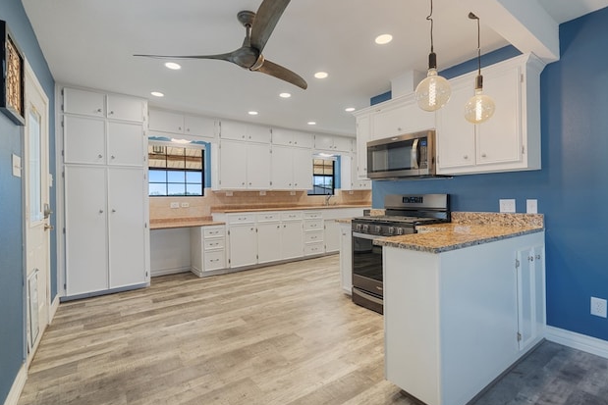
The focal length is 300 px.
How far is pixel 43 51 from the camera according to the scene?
8.97 ft

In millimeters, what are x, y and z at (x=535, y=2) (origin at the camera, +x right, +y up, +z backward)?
(1609, 1391, -2031)

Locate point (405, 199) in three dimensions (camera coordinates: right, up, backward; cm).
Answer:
(119, 3, -348)

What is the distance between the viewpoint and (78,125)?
3.58 metres

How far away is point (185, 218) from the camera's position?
16.3ft

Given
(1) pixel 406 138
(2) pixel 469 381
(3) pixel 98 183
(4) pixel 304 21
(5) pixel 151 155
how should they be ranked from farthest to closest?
(5) pixel 151 155 → (3) pixel 98 183 → (1) pixel 406 138 → (4) pixel 304 21 → (2) pixel 469 381

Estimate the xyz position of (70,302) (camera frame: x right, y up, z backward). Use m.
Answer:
(-2.75, -1.18, -3.53)

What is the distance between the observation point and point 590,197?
2.19 meters

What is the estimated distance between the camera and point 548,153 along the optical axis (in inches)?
94.0

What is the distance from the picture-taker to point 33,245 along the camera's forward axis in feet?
7.85

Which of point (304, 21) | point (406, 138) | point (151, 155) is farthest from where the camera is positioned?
point (151, 155)

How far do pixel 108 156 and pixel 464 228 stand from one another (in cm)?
407

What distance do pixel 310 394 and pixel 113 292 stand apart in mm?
3201

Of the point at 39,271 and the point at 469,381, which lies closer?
the point at 469,381

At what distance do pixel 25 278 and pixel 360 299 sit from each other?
2843mm

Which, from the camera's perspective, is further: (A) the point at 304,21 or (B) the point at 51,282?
(B) the point at 51,282

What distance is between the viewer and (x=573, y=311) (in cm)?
229

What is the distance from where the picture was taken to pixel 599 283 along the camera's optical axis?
2.17 meters

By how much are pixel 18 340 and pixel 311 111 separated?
13.5ft

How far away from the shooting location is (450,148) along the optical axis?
2775 mm

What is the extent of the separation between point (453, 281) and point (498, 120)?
1.61 meters

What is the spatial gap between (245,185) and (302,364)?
11.9ft

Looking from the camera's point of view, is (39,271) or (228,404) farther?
(39,271)
